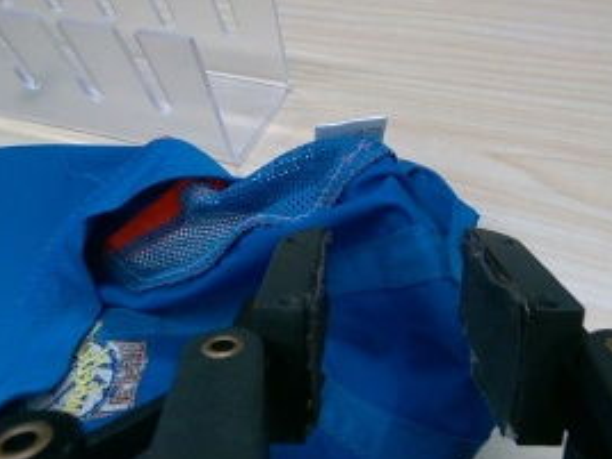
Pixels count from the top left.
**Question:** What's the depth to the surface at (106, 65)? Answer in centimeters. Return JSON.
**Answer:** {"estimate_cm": 22.1}

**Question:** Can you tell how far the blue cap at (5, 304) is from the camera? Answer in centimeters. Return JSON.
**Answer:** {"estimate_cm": 20.7}

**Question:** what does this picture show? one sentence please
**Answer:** a black two-fingered gripper is over a crumpled blue fabric item with mesh and an embroidered patch, lying on a pale wood-look surface near a clear slotted plastic piece.

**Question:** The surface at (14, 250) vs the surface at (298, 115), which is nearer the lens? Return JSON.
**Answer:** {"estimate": "surface at (14, 250)"}

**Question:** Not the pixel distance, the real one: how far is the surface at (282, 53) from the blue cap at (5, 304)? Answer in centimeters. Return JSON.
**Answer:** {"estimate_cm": 17.1}

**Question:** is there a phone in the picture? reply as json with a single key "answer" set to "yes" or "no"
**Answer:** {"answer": "no"}

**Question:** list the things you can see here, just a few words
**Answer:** blue fabric item with mesh, clear plastic rack, black gripper fingers, light wood-look surface

